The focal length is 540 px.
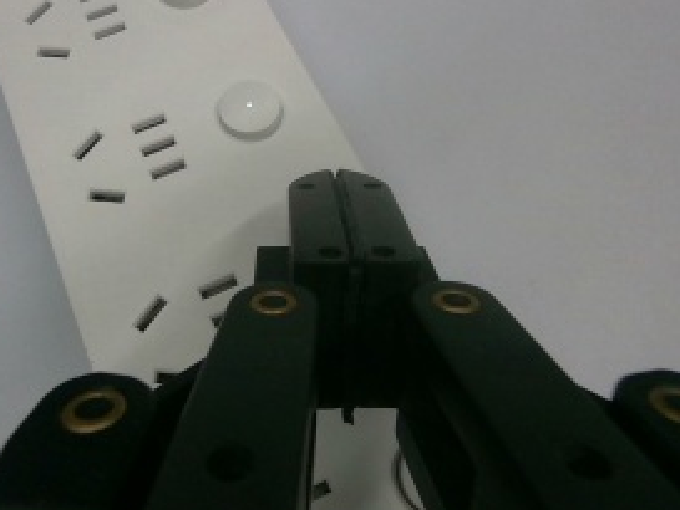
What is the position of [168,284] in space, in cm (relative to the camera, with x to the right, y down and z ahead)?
(-3.5, 0.6, 10.9)

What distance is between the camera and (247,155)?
12.1 centimetres

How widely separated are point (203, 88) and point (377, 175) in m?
0.055

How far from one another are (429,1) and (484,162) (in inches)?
2.43

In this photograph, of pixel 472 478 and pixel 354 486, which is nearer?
pixel 472 478

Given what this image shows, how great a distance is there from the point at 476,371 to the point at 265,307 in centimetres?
2.9

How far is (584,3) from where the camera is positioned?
0.182 m

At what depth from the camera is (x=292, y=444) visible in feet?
0.179

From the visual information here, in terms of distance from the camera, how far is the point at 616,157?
0.531ft

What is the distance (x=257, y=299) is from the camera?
0.076 meters

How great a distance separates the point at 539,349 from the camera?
0.070 metres

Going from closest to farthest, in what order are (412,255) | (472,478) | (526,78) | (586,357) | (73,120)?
(472,478), (412,255), (73,120), (586,357), (526,78)

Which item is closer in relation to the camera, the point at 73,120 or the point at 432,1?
the point at 73,120

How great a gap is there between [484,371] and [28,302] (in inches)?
4.68

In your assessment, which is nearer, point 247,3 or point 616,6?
point 247,3

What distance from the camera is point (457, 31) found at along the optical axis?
0.575 ft

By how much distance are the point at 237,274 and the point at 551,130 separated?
0.350ft

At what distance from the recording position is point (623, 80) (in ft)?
0.563

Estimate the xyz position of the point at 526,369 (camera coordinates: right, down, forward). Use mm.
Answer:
(22, 13, 66)

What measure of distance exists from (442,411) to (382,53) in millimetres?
131

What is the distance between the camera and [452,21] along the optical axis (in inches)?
6.94

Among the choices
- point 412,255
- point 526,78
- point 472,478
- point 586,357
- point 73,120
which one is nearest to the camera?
point 472,478

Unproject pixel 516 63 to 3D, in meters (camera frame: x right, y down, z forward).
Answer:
(0.055, -0.060, 0.172)
